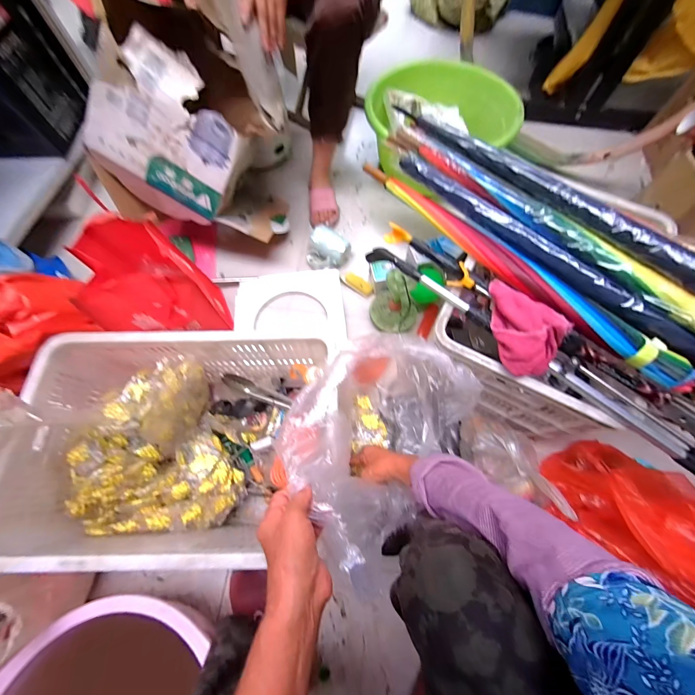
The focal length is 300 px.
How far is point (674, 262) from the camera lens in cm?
47.9

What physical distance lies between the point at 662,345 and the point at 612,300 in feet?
0.338

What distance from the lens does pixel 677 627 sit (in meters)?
0.175

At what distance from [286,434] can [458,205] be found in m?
0.581

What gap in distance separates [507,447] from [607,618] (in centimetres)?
45.7

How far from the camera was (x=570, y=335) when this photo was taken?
514 millimetres

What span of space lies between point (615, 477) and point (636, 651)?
0.496 meters

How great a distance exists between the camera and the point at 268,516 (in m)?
0.314

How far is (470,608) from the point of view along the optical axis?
23.7 cm

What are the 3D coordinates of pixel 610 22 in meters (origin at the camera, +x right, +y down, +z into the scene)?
(0.772, -0.953, 0.880)

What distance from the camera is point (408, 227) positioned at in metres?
1.034

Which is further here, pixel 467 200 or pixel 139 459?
pixel 467 200

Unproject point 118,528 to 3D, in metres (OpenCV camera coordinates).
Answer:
(-0.402, 0.317, 0.526)

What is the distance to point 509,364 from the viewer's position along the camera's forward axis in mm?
503

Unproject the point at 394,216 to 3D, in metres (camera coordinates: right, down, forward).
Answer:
(0.160, -0.450, 1.032)

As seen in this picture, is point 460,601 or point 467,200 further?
point 467,200

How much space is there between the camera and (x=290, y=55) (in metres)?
1.032

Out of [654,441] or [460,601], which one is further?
[654,441]

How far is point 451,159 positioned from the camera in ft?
2.098

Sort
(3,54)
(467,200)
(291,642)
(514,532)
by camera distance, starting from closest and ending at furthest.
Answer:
(291,642)
(514,532)
(467,200)
(3,54)

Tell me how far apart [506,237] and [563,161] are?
2.293ft

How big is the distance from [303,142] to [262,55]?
1.891ft

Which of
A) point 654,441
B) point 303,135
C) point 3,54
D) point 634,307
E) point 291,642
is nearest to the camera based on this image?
point 291,642
